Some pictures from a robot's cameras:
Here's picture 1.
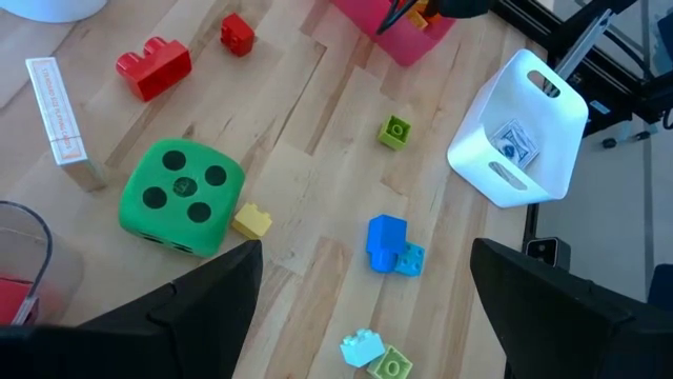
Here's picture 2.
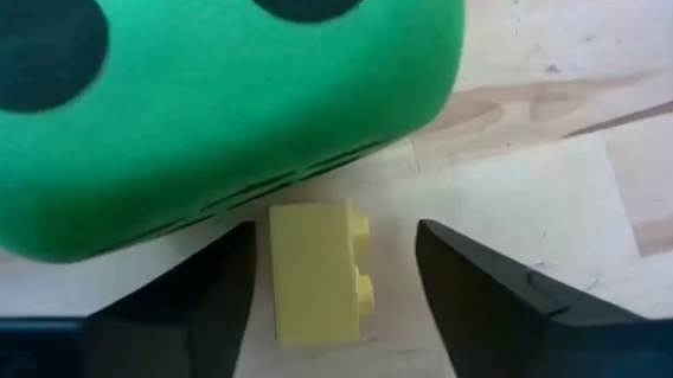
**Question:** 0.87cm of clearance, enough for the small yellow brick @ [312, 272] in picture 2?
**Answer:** No.

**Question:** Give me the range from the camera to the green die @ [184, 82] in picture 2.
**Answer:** 4cm.

